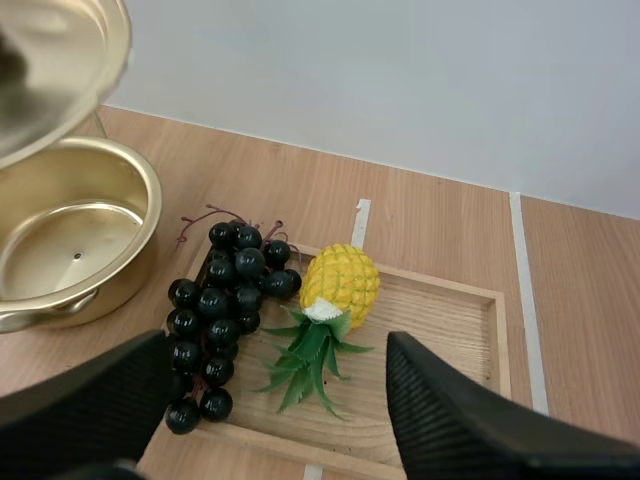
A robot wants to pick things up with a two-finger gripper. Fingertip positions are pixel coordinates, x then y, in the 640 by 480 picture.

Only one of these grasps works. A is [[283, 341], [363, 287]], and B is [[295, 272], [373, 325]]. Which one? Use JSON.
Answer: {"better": "B", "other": "too_narrow"}

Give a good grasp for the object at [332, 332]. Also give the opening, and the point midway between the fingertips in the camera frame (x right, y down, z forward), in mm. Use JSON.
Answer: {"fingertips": [[285, 285], [368, 342]], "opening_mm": 75, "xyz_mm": [2, 50, 283]}

